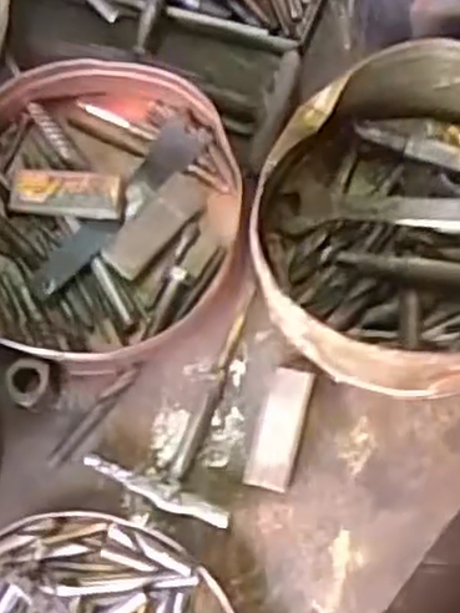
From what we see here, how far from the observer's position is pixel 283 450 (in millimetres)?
507

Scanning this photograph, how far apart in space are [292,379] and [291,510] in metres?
0.08

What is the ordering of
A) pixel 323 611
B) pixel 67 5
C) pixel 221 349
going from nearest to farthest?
pixel 323 611 → pixel 221 349 → pixel 67 5

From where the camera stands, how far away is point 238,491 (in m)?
0.51

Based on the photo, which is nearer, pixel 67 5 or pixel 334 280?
pixel 334 280

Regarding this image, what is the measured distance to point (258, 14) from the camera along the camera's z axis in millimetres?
594

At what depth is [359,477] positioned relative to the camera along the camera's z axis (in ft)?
1.69

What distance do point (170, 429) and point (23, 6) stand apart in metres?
0.32

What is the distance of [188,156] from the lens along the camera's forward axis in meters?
0.58

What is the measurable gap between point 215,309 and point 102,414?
0.10 meters

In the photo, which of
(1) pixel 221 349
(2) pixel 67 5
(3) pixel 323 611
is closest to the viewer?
(3) pixel 323 611

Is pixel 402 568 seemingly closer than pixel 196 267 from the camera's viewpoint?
Yes

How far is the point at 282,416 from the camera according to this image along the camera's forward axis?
1.687 ft

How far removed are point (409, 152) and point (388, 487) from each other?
21.1cm

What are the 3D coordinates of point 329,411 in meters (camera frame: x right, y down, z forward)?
(0.062, 0.066, 0.526)

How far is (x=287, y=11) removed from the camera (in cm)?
59.8

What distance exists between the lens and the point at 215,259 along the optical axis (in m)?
0.55

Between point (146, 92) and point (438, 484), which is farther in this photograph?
point (146, 92)

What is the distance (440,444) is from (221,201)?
209mm

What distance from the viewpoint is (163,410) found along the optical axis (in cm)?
52.9

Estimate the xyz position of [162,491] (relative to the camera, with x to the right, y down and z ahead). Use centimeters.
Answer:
(-4.1, 11.3, 50.4)

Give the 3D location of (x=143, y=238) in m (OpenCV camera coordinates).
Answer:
(-0.056, -0.043, 0.547)
